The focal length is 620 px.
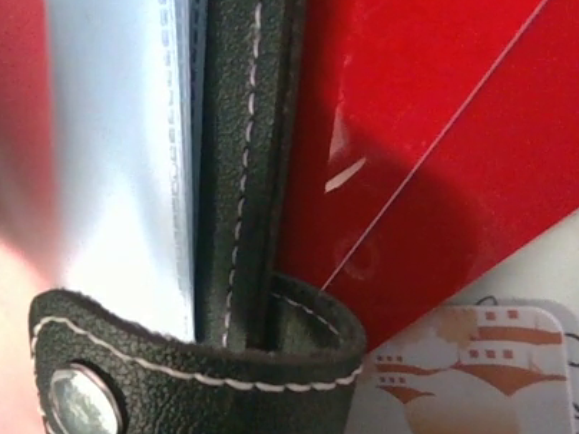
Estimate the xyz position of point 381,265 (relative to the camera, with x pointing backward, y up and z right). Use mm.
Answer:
(-72, -6, 10)

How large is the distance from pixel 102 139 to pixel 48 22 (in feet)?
0.055

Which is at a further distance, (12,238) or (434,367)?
(12,238)

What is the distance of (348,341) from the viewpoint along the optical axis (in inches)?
2.55

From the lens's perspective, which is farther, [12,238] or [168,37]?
[12,238]

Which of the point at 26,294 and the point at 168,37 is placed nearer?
the point at 168,37

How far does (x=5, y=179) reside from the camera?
91 millimetres

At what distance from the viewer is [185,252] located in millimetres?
76

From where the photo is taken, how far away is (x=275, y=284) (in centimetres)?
7.7

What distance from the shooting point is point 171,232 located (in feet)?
0.250

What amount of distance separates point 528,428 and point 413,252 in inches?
0.90

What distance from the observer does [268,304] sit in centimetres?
7.7

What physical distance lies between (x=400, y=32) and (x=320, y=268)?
28 mm

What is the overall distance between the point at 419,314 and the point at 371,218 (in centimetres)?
1.2

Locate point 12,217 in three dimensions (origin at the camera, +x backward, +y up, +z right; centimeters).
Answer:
(-9.3, 0.0, -4.4)

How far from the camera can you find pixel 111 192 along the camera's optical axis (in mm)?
80

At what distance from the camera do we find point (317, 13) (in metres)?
0.068

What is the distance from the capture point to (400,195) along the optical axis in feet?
0.224

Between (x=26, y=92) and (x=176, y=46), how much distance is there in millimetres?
28

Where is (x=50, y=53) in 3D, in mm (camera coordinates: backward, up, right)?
(-80, 22, -32)
